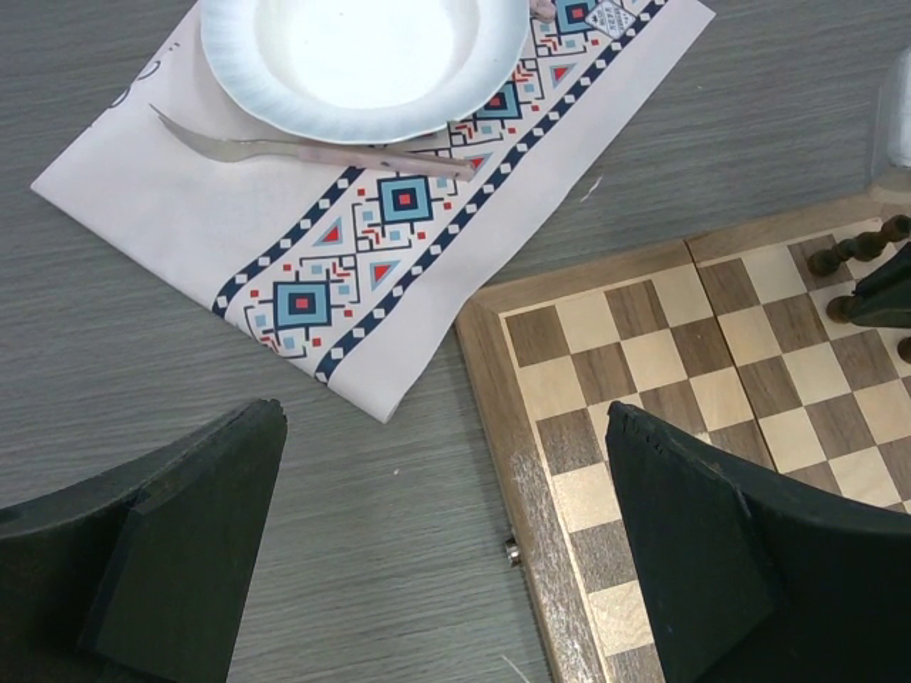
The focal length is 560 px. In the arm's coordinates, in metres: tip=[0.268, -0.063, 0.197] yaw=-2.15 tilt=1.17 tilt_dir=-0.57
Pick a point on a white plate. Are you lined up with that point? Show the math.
White plate: at (352, 71)
Going straight down, the gripper lands at: (451, 466)
Offset right in the image: about -0.067 m
Offset up in the image: about 0.255 m
Image right, in the arm's axes = (cos(yaw), sin(yaw)) = (cos(-2.15), sin(-2.15)) = (-0.547, -0.837)
Image up, in the arm's axes = (-sin(yaw), cos(yaw)) = (0.837, -0.547)
Move = offset right * image right + offset up * image up = -0.067 * (-0.547, -0.837) + 0.255 * (0.837, -0.547) = (0.250, -0.083) m
Goal = tip + move = (0.268, -0.063) + (0.250, -0.083) = (0.518, -0.146) m
Distance to move = sqrt(0.250^2 + (-0.083)^2) = 0.263 m
Lined up (within 0.02 m)? 0.263 >= 0.02, so no
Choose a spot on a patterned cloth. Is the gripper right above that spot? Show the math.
Patterned cloth: at (346, 269)
Going straight down, the gripper lands at: (451, 466)
Offset right in the image: about -0.066 m
Offset up in the image: about 0.118 m
Image right, in the arm's axes = (cos(yaw), sin(yaw)) = (cos(-2.15), sin(-2.15)) = (-0.547, -0.837)
Image up, in the arm's axes = (-sin(yaw), cos(yaw)) = (0.837, -0.547)
Move = offset right * image right + offset up * image up = -0.066 * (-0.547, -0.837) + 0.118 * (0.837, -0.547) = (0.135, -0.009) m
Goal = tip + move = (0.268, -0.063) + (0.135, -0.009) = (0.403, -0.072) m
Distance to move = sqrt(0.135^2 + (-0.009)^2) = 0.135 m
Lined up (within 0.02 m)? 0.135 >= 0.02, so no
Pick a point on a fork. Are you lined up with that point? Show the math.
Fork: at (214, 148)
Going straight down, the gripper lands at: (451, 466)
Offset right in the image: about -0.155 m
Offset up in the image: about 0.201 m
Image right, in the arm's axes = (cos(yaw), sin(yaw)) = (cos(-2.15), sin(-2.15)) = (-0.547, -0.837)
Image up, in the arm's axes = (-sin(yaw), cos(yaw)) = (0.837, -0.547)
Move = offset right * image right + offset up * image up = -0.155 * (-0.547, -0.837) + 0.201 * (0.837, -0.547) = (0.253, 0.020) m
Goal = tip + move = (0.268, -0.063) + (0.253, 0.020) = (0.521, -0.043) m
Distance to move = sqrt(0.253^2 + 0.020^2) = 0.254 m
Lined up (within 0.02 m)? 0.254 >= 0.02, so no
